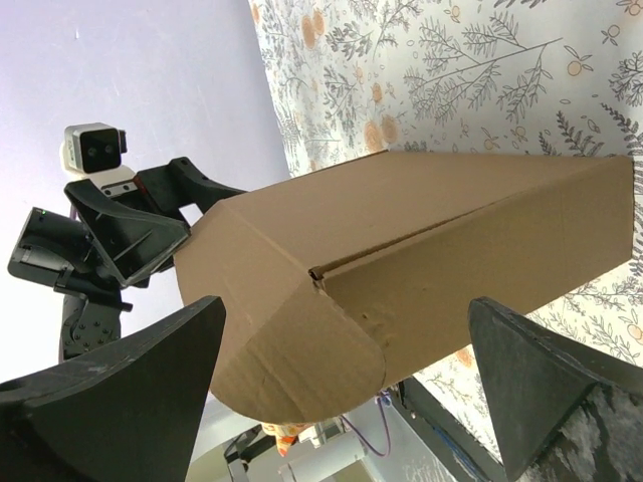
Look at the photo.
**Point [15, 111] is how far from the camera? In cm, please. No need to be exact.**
71 cm

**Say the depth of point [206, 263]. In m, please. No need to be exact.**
0.29 m

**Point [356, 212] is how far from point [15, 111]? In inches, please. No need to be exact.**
28 in

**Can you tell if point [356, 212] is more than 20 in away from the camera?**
no

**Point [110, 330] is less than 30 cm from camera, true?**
no

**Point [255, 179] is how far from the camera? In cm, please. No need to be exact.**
89 cm

